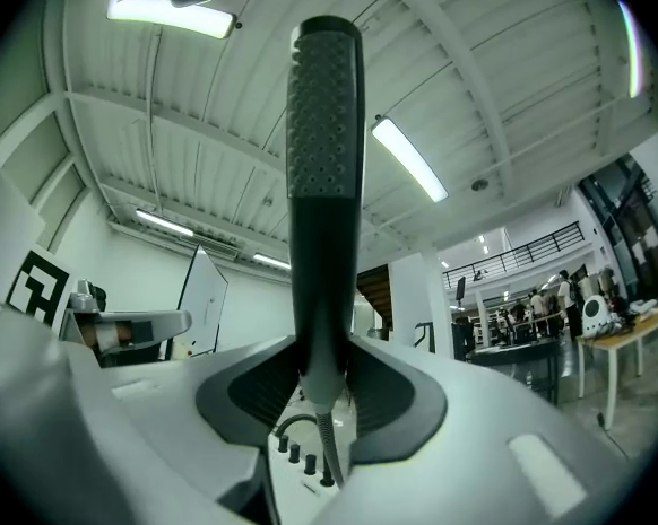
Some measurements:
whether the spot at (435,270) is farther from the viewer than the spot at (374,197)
yep

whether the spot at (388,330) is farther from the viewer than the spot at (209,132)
yep

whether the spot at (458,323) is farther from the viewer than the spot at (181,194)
yep

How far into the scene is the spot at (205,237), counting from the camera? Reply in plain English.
The picture puts the spot at (205,237) at a depth of 2.89 metres.

